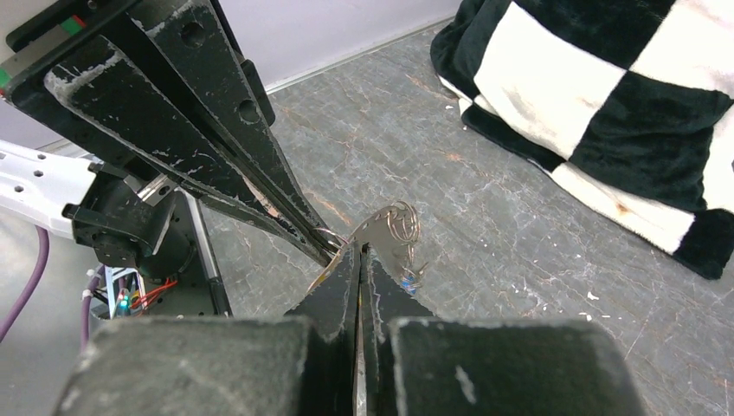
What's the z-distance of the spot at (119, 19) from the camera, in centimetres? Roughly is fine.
Approximately 11 centimetres.
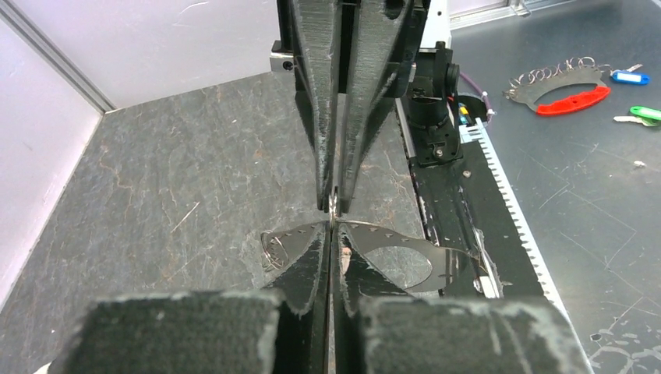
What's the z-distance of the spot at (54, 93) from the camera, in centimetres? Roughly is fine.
Approximately 75 centimetres.
